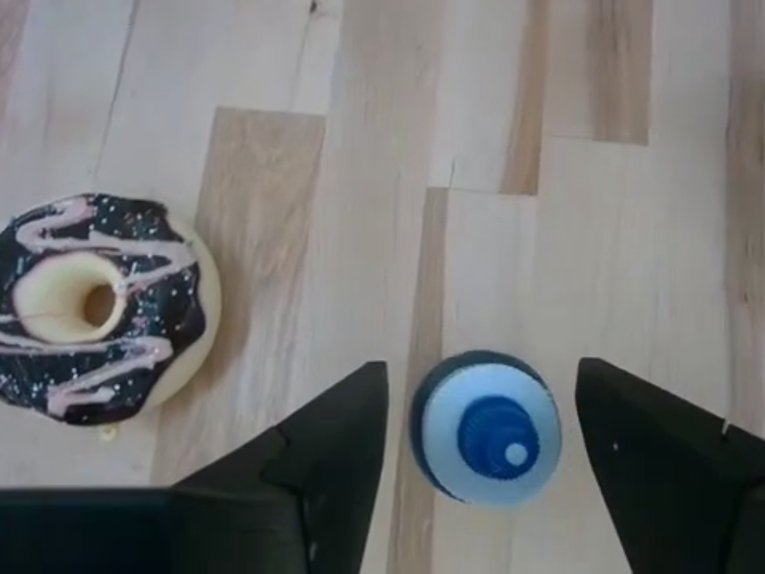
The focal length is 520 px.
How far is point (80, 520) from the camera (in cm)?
3.5
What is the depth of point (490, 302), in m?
0.20
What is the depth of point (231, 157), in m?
0.21
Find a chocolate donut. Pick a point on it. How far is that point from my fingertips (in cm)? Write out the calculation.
Where the fingertips would meet: pixel (489, 382), depth ≈ 11.0 cm
Chocolate donut: pixel (88, 306), depth ≈ 17.6 cm
Forward = object depth - fingertip depth = 17.6 - 11.0 = 6.6 cm
Right of the fingertips ≈ -13.2 cm
Down from the fingertips ≈ -1.4 cm
Straight-line distance = √(forward² + right² + down²) = √(6.6² + (-13.2)² + (-1.4)²) = 14.8 cm
